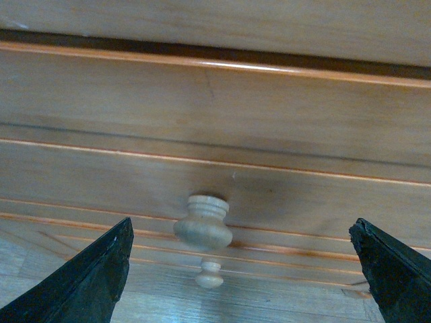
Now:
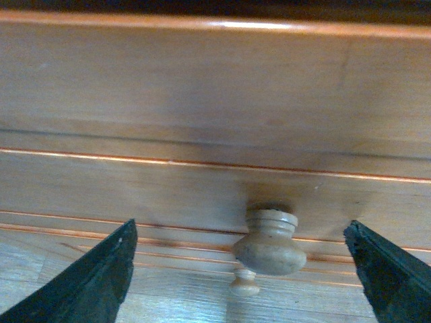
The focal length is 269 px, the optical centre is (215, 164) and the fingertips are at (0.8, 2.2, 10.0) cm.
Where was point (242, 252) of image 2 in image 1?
[179, 228]
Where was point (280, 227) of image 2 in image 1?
[211, 210]
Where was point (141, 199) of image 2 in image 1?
[100, 185]
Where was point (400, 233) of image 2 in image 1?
[317, 221]
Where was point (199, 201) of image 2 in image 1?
[149, 188]
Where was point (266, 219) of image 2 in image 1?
[200, 203]
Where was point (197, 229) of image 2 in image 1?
[153, 216]
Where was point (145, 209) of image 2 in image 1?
[105, 195]
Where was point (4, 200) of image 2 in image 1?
out of view
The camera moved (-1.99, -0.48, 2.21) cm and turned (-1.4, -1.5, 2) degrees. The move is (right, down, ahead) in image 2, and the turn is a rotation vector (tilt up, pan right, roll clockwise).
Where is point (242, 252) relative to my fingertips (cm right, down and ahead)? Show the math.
Same point in image 1: (179, 228)
Lens distortion: small
With the camera's turn undone = (179, 228) rotated by (1.4, 1.5, -2) degrees = (188, 222)
Disparity in x = 188 - 242 = -54 px
Pixels from centre = 188 - 215 = -27 px
Depth = (focal length * move right - pixels from centre * move ahead) / disparity = (269 * (-1.99) - (-27) * 2.21) / (-54) = (-535.31 - (-59.67)) / (-54) = -475.64 / (-54) = 8.8 cm
Right of the camera = (x - centre x) * depth / focal length = (242 - 215) * 8.8 / 269 = 0.9 cm
Down from the camera = (y - centre y) * depth / focal length = (252 - 164) * 8.8 / 269 = 2.9 cm
From the fingertips = (right, down, depth) - fingertips = (0.9, 2.9, 8.8) - (0.8, 2.2, 10.0) = (0.1, 0.7, -1.2) cm
Would the fingertips close on that exact spot? yes
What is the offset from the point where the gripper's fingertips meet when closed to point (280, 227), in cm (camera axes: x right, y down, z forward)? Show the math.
Same point in image 1: (211, 210)
Lens distortion: small
With the camera's turn undone = (211, 210) rotated by (1.4, 1.5, -2) degrees = (220, 203)
Disparity in x = 220 - 280 = -60 px
Pixels from centre = 220 - 215 = 5 px
Depth = (focal length * move right - pixels from centre * move ahead) / disparity = (269 * (-1.99) - 5 * 2.21) / (-60) = (-535.31 - 11.05) / (-60) = -546.36 / (-60) = 9.1 cm
Right of the camera = (x - centre x) * depth / focal length = (280 - 215) * 9.1 / 269 = 2.2 cm
Down from the camera = (y - centre y) * depth / focal length = (227 - 164) * 9.1 / 269 = 2.1 cm
From the fingertips = (right, down, depth) - fingertips = (2.2, 2.1, 9.1) - (0.8, 2.2, 10.0) = (1.4, -0.1, -0.9) cm
Would the fingertips close on that exact spot? yes
